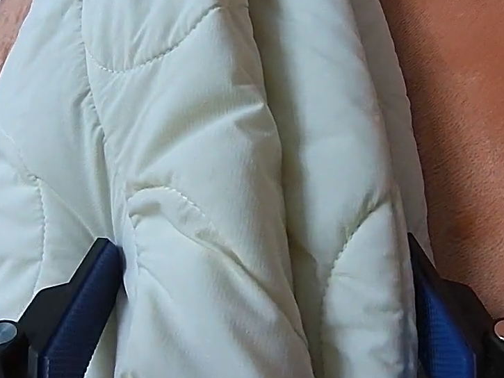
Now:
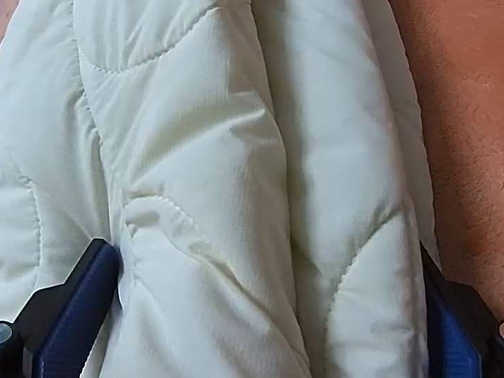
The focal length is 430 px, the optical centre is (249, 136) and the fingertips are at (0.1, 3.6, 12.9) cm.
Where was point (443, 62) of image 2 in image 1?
[432, 58]
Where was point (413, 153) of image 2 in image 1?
[402, 143]
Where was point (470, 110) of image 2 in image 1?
[459, 102]
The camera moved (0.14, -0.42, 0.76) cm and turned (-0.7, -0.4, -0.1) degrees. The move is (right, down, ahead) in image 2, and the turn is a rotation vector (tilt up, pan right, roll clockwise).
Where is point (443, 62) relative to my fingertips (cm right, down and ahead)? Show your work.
Match in image 1: (432, 58)
Lens distortion: too large to triangulate
Depth ~ 12.2 cm
Right of the camera ~ 6.0 cm
Down from the camera ~ -2.3 cm
From the fingertips = (right, down, depth) - fingertips = (6.0, -2.3, 12.2) - (0.1, 3.6, 12.9) = (5.9, -5.9, -0.7) cm
Would the fingertips close on that exact spot? no
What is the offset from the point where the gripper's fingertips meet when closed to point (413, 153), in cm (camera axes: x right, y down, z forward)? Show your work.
Match in image 1: (402, 143)
Lens distortion: small
Corrected for the turn = (402, 143) rotated by (0.7, 0.4, 0.1) degrees = (405, 138)
Shift in y = 138 - 153 = -15 px
Pixels from centre = 138 - 136 = 2 px
Depth = (focal length * move down - pixels from centre * move ahead) / shift = (430 * (-0.42) - 2 * 0.76) / (-15) = (-180.6 - 1.52) / (-15) = -182.12 / (-15) = 12.1 cm
Right of the camera ~ 4.9 cm
Down from the camera ~ 0.5 cm
From the fingertips = (right, down, depth) - fingertips = (4.9, 0.5, 12.1) - (0.1, 3.6, 12.9) = (4.8, -3.1, -0.8) cm
Would the fingertips close on that exact spot? no
